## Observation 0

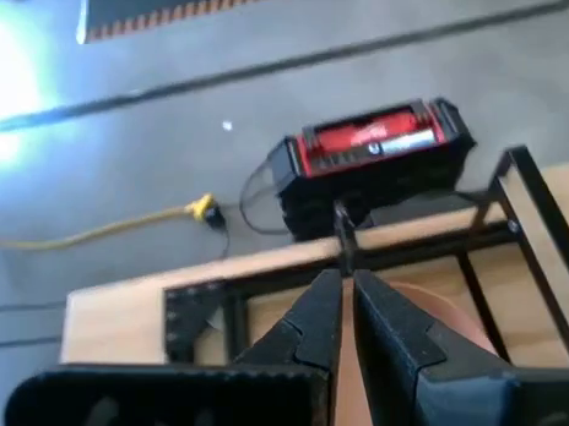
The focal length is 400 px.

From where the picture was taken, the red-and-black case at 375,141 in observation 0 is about 102.5 centimeters away.
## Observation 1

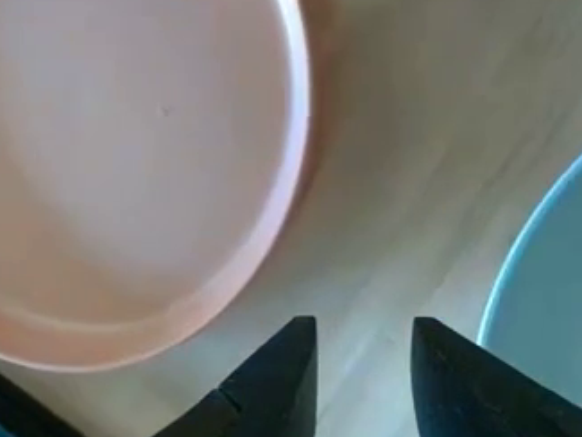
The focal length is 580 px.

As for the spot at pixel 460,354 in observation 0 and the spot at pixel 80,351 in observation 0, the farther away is the spot at pixel 80,351 in observation 0.
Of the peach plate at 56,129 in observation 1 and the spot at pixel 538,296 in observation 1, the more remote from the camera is the peach plate at 56,129 in observation 1.
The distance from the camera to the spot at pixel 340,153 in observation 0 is 102.5 centimeters.
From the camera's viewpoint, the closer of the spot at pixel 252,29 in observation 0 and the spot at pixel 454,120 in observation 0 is the spot at pixel 454,120 in observation 0.
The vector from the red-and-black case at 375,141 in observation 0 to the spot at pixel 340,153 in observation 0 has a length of 9.9 centimeters.
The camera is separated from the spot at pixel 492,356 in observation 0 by 5.9 centimeters.
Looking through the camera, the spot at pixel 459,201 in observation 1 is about 17.5 centimeters away.
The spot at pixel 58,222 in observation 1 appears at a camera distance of 21.8 centimeters.
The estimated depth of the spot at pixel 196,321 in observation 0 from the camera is 37.4 centimeters.
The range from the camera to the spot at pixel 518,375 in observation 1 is 7.8 centimeters.
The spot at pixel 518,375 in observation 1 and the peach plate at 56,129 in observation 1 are 18.6 centimeters apart.
